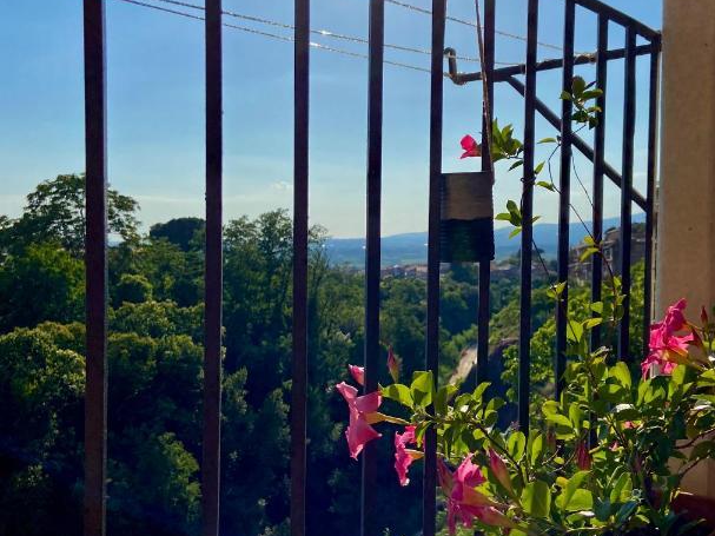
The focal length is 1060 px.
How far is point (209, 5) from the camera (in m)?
0.978
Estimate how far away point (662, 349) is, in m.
1.233
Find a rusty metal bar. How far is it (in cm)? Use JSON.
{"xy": [94, 206], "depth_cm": 90.7}
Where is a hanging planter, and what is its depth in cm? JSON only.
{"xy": [467, 218], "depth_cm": 125.3}
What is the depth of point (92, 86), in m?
0.907
